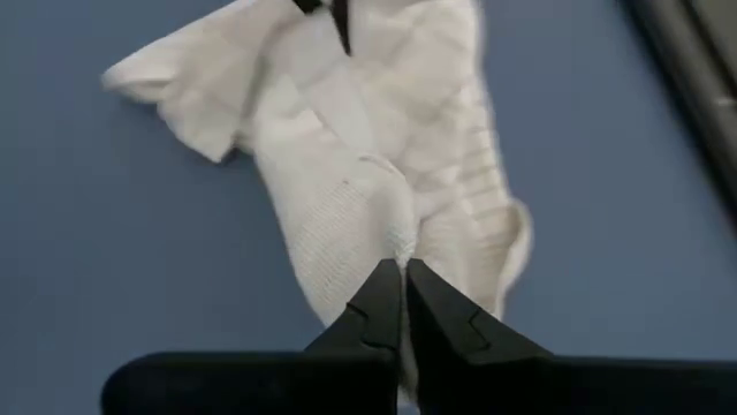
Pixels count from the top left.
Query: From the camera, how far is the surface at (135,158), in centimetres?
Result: 34.6 cm
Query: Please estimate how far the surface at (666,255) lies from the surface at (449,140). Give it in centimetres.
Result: 23.8 cm
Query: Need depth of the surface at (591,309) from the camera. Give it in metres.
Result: 0.337 m
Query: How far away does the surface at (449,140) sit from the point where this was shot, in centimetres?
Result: 32.0 cm
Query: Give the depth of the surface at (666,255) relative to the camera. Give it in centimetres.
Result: 35.0 cm
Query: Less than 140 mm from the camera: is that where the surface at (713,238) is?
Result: no
